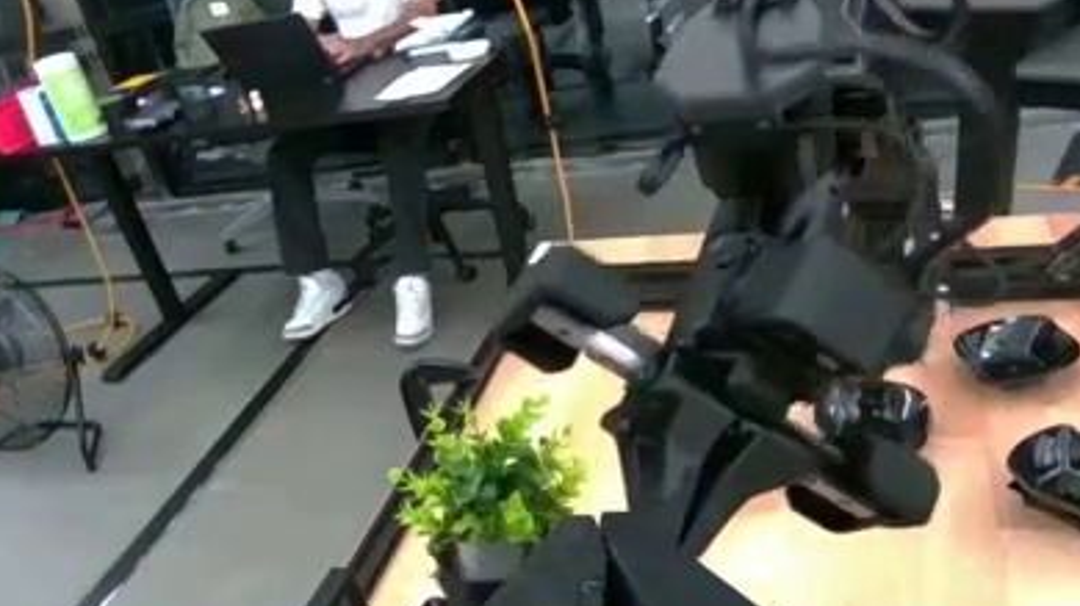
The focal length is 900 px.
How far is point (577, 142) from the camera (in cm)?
348.9
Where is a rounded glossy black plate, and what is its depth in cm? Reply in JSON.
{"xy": [1014, 350], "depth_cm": 70.5}
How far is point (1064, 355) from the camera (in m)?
0.70
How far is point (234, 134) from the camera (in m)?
2.11
